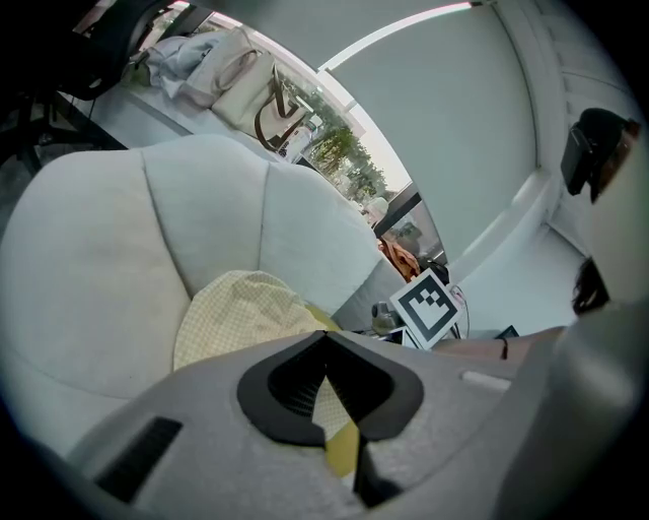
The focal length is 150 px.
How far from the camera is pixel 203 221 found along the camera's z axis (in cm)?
18.9

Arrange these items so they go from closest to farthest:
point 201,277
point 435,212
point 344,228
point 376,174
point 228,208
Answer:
point 201,277 → point 228,208 → point 344,228 → point 435,212 → point 376,174

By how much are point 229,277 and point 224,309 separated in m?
0.043

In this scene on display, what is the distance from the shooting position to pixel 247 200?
266mm

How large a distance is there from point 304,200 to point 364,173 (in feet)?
2.896

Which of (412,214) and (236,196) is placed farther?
(412,214)

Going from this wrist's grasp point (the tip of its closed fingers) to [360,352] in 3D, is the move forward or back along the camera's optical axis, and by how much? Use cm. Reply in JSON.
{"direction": "back", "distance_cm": 3.8}

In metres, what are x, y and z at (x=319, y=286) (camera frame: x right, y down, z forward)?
(-0.009, 0.086, 0.412)

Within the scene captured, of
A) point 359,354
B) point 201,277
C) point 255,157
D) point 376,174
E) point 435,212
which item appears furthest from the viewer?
point 376,174

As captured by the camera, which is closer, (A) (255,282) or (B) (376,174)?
(A) (255,282)

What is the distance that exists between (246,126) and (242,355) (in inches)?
22.39

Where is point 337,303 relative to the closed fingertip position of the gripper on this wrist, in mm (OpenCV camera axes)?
(34, 91, 339)

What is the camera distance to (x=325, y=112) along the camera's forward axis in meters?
0.765

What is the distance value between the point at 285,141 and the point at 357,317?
652 mm

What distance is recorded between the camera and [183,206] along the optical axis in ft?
0.533

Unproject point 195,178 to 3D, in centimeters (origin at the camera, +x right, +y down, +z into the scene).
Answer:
(-18.9, -11.4, 17.4)

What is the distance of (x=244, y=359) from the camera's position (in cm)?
6.3

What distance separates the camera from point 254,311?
0.192 metres

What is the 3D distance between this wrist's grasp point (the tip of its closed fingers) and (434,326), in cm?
10.4

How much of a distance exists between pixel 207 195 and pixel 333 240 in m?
0.315

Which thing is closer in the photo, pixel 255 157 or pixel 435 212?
pixel 255 157

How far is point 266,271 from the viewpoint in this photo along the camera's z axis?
0.322m

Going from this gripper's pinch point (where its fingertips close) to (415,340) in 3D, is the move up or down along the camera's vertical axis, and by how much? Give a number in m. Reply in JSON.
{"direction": "down", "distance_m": 0.029}

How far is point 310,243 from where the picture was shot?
15.14 inches

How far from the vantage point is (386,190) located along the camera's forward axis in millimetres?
1025

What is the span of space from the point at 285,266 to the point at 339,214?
0.746ft

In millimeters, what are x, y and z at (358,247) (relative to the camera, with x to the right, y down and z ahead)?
(112, -25, 479)
